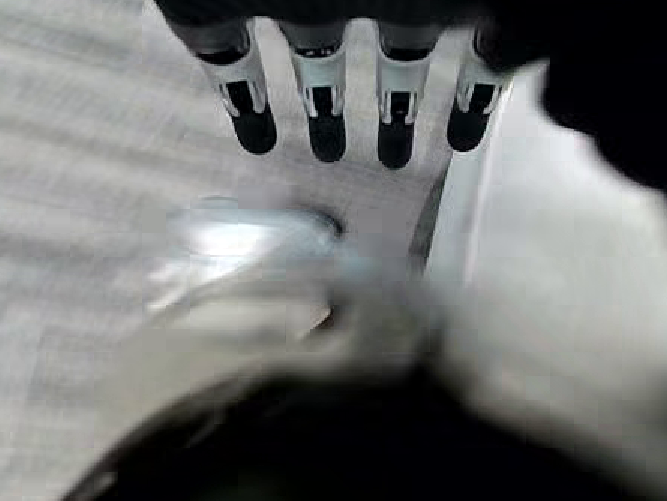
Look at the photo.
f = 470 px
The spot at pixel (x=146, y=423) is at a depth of 19.4 cm.
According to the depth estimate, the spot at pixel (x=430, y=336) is 18.5 cm from the camera.
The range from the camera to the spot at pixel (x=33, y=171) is 61.3 cm.
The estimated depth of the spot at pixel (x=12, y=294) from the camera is 59.3 cm.
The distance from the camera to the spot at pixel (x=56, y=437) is 57.8 cm.
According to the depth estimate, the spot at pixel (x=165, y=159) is 63.2 cm from the camera.
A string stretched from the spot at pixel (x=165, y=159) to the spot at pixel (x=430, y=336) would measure 53.3 cm.
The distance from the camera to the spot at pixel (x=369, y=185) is 65.9 cm.
